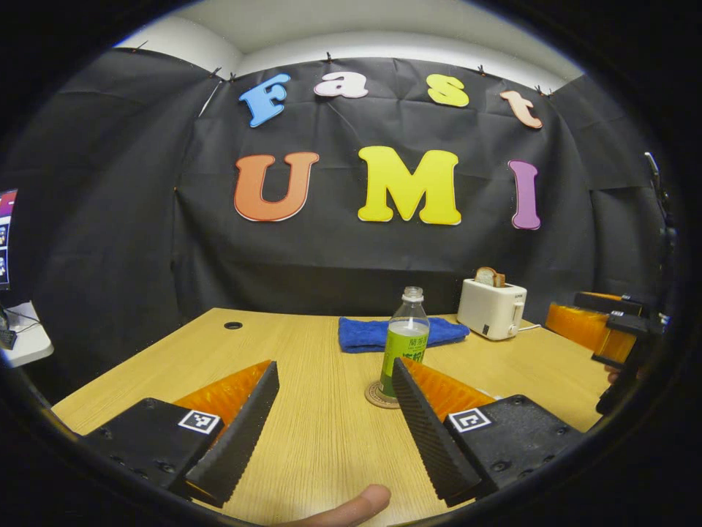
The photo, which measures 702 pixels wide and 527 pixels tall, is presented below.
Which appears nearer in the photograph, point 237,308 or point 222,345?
point 222,345

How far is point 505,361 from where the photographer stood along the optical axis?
0.397 meters

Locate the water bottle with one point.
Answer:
(403, 352)

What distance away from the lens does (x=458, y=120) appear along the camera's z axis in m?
0.681

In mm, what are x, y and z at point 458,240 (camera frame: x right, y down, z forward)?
(347, -85, 698)

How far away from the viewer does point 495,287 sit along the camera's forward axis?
0.576 m

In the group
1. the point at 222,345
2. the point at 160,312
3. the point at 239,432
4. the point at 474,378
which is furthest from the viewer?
the point at 160,312

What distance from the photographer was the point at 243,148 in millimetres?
696

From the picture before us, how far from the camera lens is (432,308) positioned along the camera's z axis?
725 mm

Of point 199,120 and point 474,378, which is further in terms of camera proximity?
point 199,120

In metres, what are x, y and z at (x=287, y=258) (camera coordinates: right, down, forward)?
(-0.193, -0.019, 0.694)

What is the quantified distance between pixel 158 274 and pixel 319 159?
705mm

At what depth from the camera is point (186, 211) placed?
25.81 inches

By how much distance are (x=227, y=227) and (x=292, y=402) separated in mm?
630

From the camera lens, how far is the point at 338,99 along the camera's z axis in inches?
26.96

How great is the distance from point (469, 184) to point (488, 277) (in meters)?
0.361

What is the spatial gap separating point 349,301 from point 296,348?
28.4 cm

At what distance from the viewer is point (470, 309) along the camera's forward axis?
2.053ft
